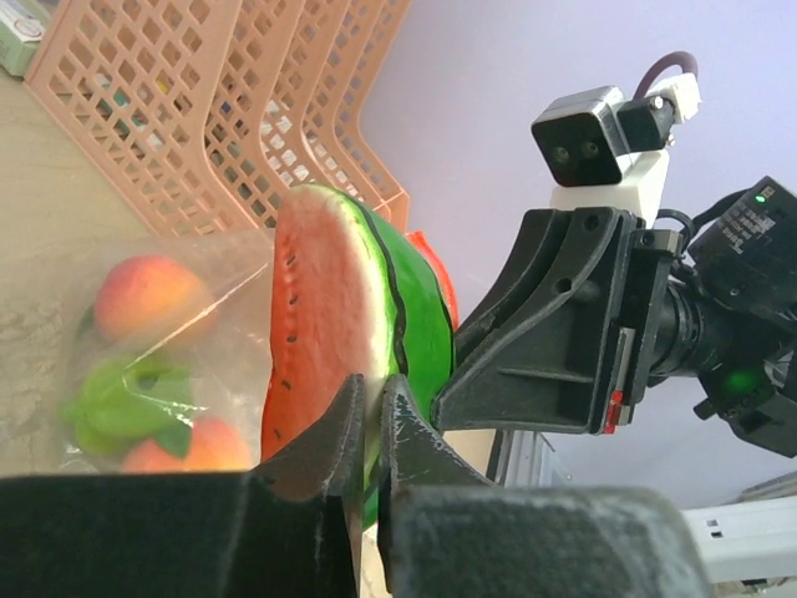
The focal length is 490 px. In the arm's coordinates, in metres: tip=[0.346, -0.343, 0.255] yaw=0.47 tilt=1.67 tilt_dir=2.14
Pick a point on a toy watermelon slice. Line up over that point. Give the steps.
Toy watermelon slice: pixel (358, 302)
Spot straight below the gripper: (74, 597)
Gap right in the picture ≈ -0.018 m (measured in the arm's xy plane; from this camera angle, the point appears right of the landing spot)
Gap up in the picture ≈ 0.015 m
Picture right, in the arm's axes = (cos(yaw), sin(yaw)) = (cos(0.47), sin(0.47)) = (0.892, 0.453)
Picture up, in the arm's axes = (-sin(yaw), cos(yaw)) = (-0.453, 0.892)
Move = gap right × picture right + gap up × picture up = -0.018 × (0.892, 0.453) + 0.015 × (-0.453, 0.892) = (-0.023, 0.005) m
New position = tip + move = (0.346, -0.343) + (-0.023, 0.005) = (0.323, -0.338) m
Distance to move = √((-0.023)² + 0.005²) = 0.024 m
Already lined up (within 0.02 m)? 0.024 ≥ 0.02, so no
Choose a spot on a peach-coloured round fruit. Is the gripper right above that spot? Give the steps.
Peach-coloured round fruit: pixel (151, 299)
Spot straight below the gripper: (74, 597)
Gap right in the picture ≈ -0.051 m (measured in the arm's xy plane; from this camera angle, the point appears right of the landing spot)
Gap up in the picture ≈ 0.142 m
Picture right, in the arm's axes = (cos(yaw), sin(yaw)) = (cos(0.47), sin(0.47)) = (0.892, 0.453)
Picture up, in the arm's axes = (-sin(yaw), cos(yaw)) = (-0.453, 0.892)
Move = gap right × picture right + gap up × picture up = -0.051 × (0.892, 0.453) + 0.142 × (-0.453, 0.892) = (-0.110, 0.104) m
New position = tip + move = (0.346, -0.343) + (-0.110, 0.104) = (0.236, -0.239) m
Distance to move = √((-0.110)² + 0.104²) = 0.151 m
Lined up (within 0.02 m)? 0.151 ≥ 0.02, so no
